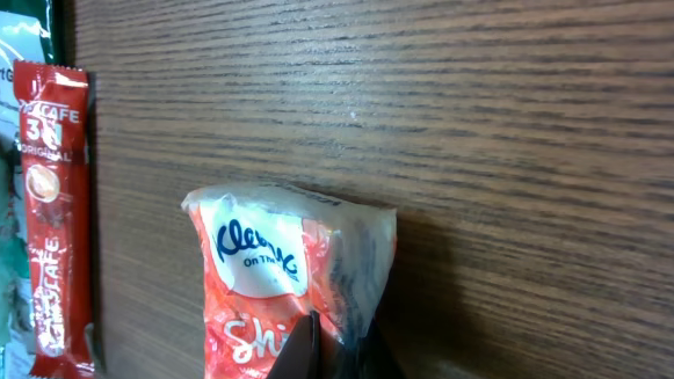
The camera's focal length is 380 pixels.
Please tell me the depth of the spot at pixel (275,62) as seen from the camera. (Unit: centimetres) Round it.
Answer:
The spot at pixel (275,62) sits about 11 centimetres away.
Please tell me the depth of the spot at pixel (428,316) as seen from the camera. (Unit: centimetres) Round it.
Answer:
The spot at pixel (428,316) sits about 9 centimetres away.
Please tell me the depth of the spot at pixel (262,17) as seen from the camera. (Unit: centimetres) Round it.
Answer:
The spot at pixel (262,17) sits about 11 centimetres away.
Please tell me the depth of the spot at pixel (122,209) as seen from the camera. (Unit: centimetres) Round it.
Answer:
The spot at pixel (122,209) sits about 16 centimetres away.
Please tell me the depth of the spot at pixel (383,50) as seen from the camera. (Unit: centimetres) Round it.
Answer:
The spot at pixel (383,50) sits about 9 centimetres away.
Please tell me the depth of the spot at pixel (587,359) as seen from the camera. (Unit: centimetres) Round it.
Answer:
The spot at pixel (587,359) sits about 8 centimetres away.
